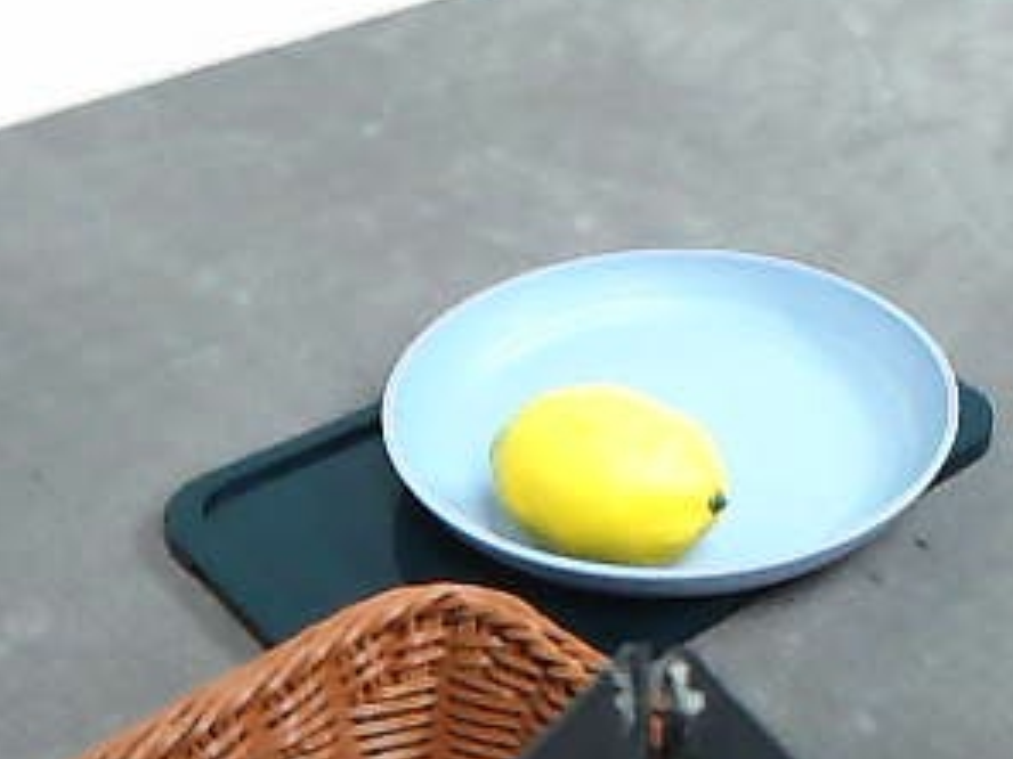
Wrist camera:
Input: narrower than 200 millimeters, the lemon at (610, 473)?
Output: Yes.
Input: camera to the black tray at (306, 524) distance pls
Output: It's roughly 53.1 centimeters from the lens.
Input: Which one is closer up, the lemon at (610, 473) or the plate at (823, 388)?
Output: The lemon is nearer.
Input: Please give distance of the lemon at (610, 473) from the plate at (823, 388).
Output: I get 14.8 centimeters.
